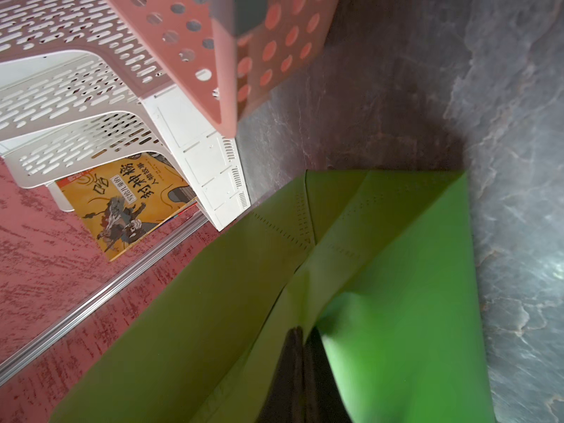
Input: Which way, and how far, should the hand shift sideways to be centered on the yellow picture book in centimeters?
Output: left 28.3
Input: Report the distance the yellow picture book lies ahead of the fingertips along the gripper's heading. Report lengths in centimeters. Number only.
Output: 28.1
